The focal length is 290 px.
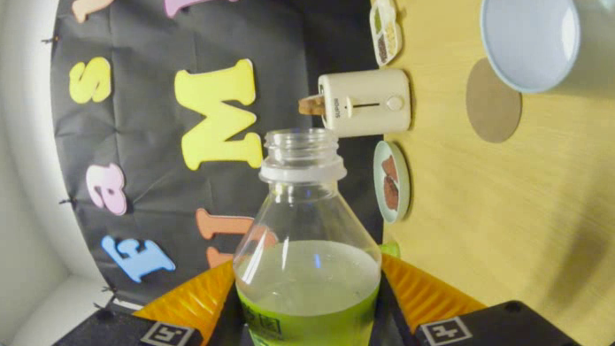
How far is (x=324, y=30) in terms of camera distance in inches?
27.52

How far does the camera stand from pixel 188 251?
3.258 ft

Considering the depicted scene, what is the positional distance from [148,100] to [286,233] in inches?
36.68

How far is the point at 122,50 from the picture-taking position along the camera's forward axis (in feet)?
2.51

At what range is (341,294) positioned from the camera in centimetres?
10.1

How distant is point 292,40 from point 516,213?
28.74 inches

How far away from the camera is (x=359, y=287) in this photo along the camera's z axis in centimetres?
10.5

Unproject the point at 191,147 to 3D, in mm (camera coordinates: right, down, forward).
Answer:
(-370, -86, 856)

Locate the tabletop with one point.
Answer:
(578,240)

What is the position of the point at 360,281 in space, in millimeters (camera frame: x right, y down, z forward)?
(21, 51, 106)

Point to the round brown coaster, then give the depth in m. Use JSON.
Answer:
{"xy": [494, 101], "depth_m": 0.258}

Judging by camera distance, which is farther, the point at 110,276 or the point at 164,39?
the point at 110,276

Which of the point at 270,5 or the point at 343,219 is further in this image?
the point at 270,5

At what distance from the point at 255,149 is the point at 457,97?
1.990ft

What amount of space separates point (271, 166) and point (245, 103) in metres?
0.73

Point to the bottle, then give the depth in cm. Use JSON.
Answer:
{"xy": [308, 293], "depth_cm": 10.0}

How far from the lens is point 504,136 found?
24.6cm

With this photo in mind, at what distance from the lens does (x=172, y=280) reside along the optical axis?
3.482 feet

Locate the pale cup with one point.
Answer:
[556,36]

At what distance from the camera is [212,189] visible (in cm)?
89.8

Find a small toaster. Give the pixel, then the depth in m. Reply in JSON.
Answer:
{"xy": [365, 103], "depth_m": 0.465}

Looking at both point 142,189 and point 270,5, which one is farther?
point 142,189
